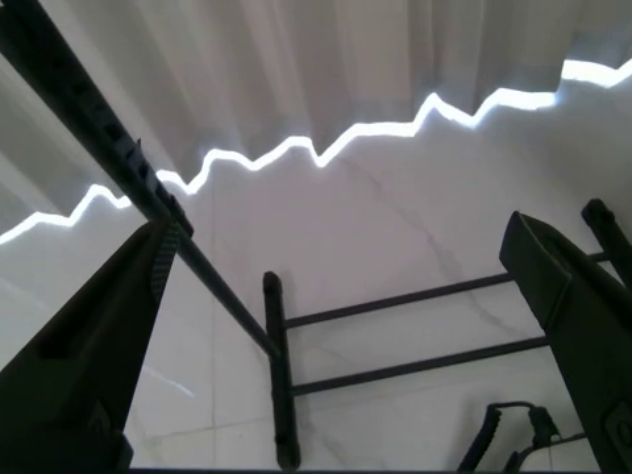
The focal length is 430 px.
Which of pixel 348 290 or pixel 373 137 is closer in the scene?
pixel 348 290

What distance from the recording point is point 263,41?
91.8 centimetres

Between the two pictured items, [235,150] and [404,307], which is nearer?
[404,307]

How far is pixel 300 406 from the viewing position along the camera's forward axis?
32.15 inches

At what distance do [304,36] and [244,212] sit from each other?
0.438 meters

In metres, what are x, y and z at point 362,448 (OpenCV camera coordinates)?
(0.082, 0.377, 0.760)

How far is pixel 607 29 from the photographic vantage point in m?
1.033

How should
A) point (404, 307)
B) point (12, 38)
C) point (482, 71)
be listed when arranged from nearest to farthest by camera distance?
point (12, 38) → point (404, 307) → point (482, 71)

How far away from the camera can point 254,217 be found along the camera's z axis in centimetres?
107.6

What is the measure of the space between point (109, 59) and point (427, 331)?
2.805 feet

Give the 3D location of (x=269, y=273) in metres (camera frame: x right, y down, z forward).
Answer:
(-0.106, 0.082, 0.960)

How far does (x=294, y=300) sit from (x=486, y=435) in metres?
0.444

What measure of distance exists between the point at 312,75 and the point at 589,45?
2.293 ft

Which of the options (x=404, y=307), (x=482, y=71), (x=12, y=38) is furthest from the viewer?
(x=482, y=71)

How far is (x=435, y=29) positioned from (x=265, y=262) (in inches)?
25.78

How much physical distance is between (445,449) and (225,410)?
1.358 ft

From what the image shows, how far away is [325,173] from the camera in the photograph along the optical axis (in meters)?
1.116

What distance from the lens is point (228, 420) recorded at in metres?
0.825

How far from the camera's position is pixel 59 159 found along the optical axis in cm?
105.0

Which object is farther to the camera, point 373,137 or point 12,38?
point 373,137

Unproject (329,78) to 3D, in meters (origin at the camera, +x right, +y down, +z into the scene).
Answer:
(0.031, -0.373, 1.008)

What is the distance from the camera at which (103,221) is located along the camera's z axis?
1.138 metres

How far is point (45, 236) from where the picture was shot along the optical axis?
3.757 ft
